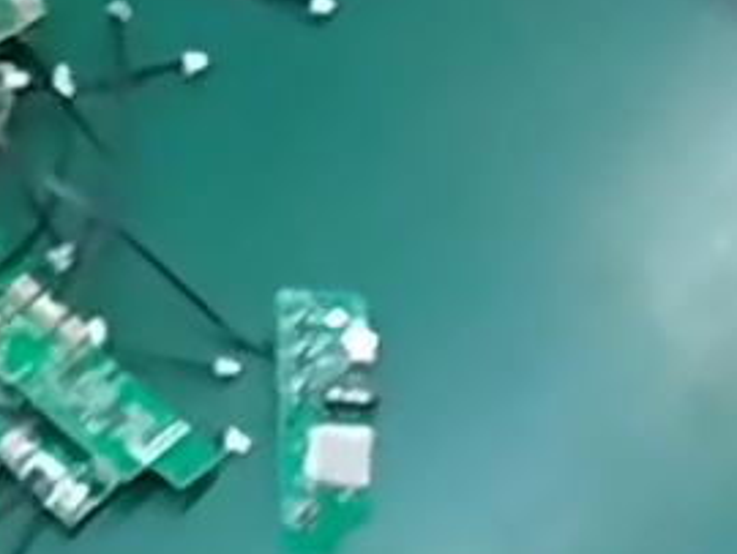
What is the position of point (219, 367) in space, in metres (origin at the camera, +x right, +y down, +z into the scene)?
(-0.037, 0.023, 0.418)

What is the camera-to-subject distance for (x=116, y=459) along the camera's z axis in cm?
39.4

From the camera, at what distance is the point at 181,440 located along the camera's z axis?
40.1cm

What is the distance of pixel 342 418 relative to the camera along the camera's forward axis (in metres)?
0.41

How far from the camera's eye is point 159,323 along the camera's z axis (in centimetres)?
41.7

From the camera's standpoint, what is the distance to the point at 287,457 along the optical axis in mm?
403

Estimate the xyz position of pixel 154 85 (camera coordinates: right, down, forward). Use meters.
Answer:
(-0.061, -0.054, 0.468)

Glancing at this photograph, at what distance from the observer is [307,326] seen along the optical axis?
41.7 centimetres

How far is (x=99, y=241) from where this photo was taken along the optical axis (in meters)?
0.42

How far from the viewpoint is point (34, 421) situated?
396 mm

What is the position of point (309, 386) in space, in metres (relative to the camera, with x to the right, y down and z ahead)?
(-0.015, 0.027, 0.410)

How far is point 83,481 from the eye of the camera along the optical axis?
39.5 cm
